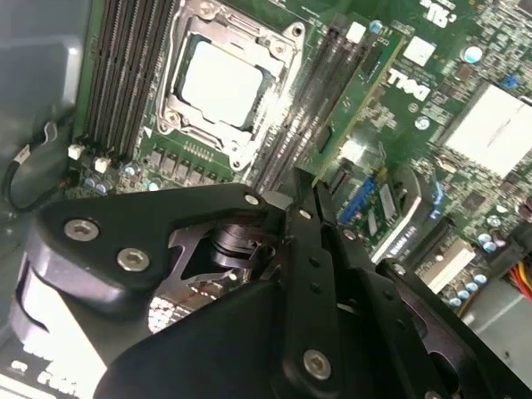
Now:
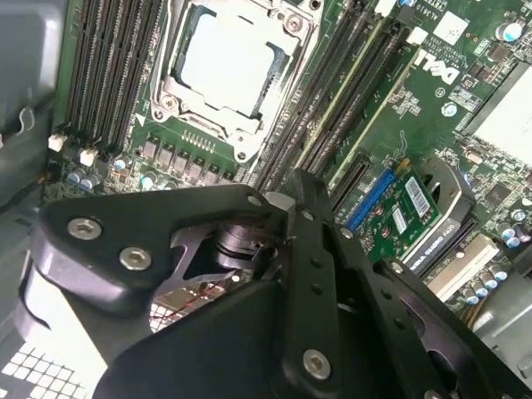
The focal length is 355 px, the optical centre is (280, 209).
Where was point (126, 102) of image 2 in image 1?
[135, 116]
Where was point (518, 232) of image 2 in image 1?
[493, 237]
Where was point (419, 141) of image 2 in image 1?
[397, 152]
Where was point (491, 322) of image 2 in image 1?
[472, 323]
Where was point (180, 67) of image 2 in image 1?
[181, 86]
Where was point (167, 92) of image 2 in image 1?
[170, 108]
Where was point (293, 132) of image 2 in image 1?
[281, 143]
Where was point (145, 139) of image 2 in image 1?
[151, 149]
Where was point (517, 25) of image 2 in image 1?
[476, 48]
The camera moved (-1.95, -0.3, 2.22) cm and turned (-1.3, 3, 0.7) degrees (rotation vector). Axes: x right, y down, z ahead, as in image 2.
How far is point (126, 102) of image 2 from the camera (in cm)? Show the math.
Same point in image 1: (135, 116)
Lens distortion: small
With the camera's turn undone = (135, 116) rotated by (1.3, -3, -0.7) degrees = (111, 107)
Parallax in x = 111 - 126 = -15 px
Pixels from centre = 111 - 280 = -169 px
Depth = (focal length * move right - pixels from centre * move ahead) / parallax = (355 * (-1.95) - (-169) * 2.22) / (-15) = (-692.25 - (-375.18)) / (-15) = -317.07 / (-15) = 21.1 cm
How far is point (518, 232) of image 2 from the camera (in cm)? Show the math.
Same point in image 1: (493, 237)
Lens distortion: small
With the camera's turn undone = (493, 237) rotated by (1.3, -3, -0.7) degrees = (468, 226)
Parallax in x = 468 - 518 = -50 px
Pixels from centre = 468 - 280 = 188 px
Depth = (focal length * move right - pixels from centre * move ahead) / parallax = (355 * (-1.95) - 188 * 2.22) / (-50) = (-692.25 - 417.36) / (-50) = -1109.61 / (-50) = 22.2 cm
